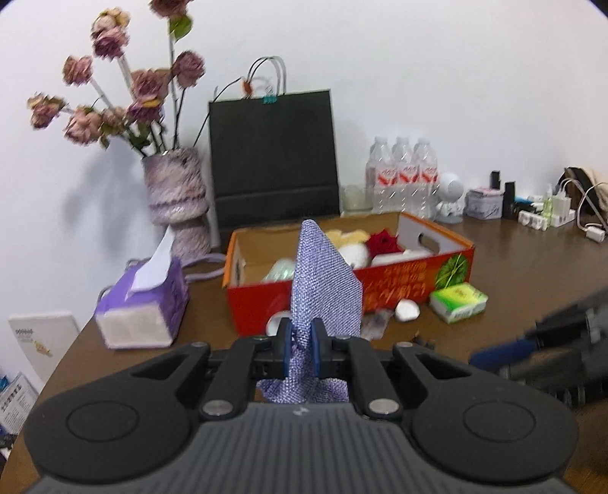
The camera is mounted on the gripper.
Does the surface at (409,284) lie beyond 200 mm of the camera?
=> yes
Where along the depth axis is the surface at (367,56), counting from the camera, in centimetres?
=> 58.4 cm.
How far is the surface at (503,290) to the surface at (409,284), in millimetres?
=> Roughly 176 mm.
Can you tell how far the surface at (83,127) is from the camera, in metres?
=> Roughly 0.338 m.
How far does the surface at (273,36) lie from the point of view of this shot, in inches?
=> Roughly 21.1 in.
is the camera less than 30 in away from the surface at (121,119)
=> yes
